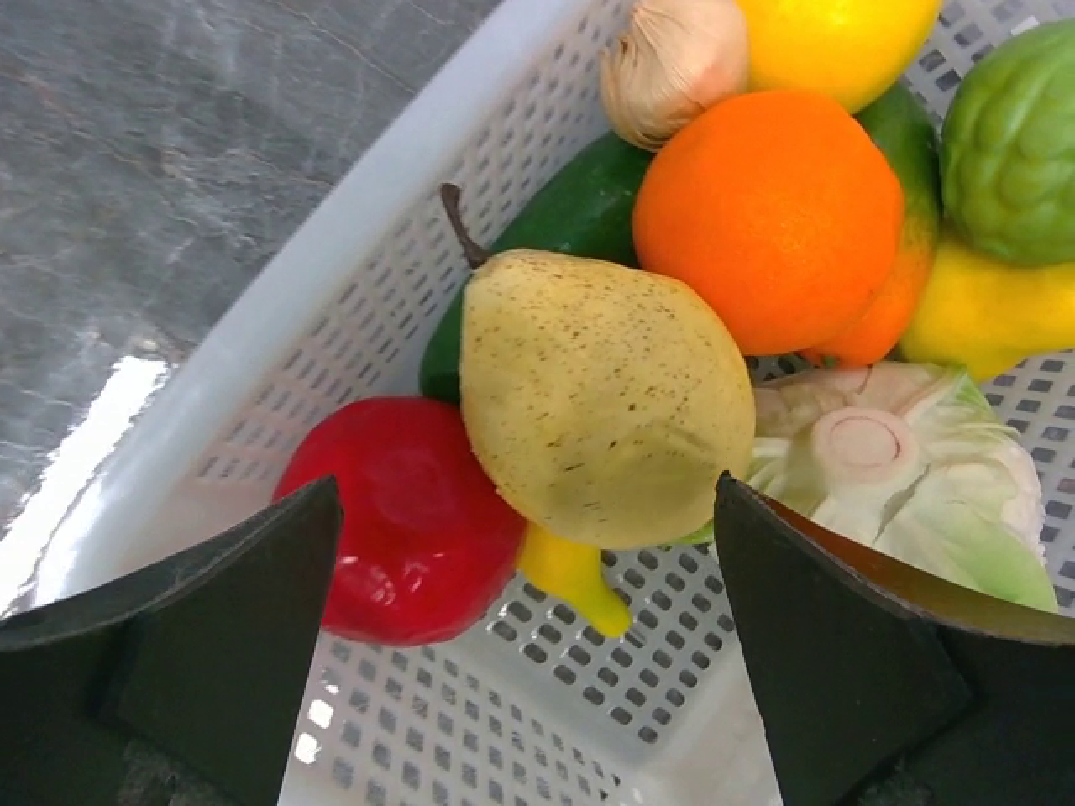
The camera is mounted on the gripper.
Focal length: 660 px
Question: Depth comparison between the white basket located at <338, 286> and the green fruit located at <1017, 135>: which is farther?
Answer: the green fruit

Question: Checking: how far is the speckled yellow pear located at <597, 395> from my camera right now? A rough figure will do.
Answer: 0.14 m

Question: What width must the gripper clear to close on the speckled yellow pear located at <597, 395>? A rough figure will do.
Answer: 0.07 m

